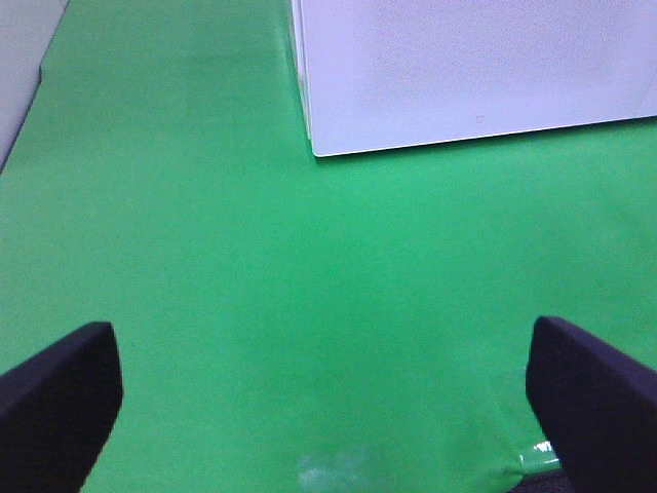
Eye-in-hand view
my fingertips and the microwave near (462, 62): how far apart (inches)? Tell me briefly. Estimated at 15.5 inches.
